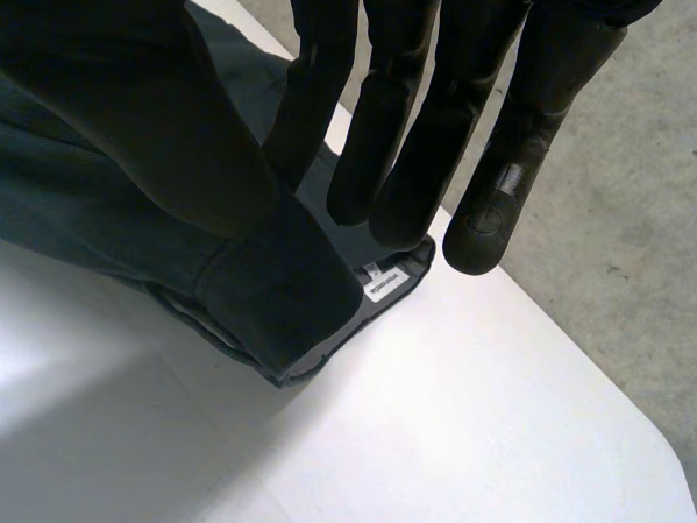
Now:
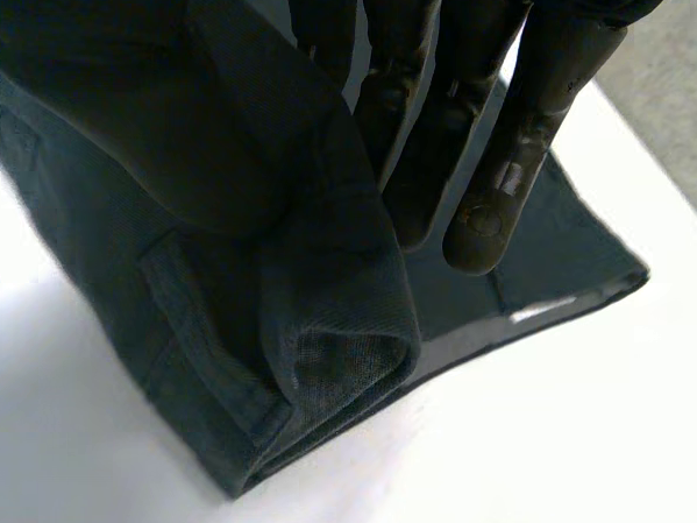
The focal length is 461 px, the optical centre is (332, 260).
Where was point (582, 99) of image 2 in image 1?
hidden
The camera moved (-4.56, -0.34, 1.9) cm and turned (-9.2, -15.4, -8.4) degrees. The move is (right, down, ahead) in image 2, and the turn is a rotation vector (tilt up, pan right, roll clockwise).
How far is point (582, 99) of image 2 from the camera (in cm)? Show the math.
Match in image 1: hidden, so can't triangulate
Estimated depth ≈ 55.3 cm
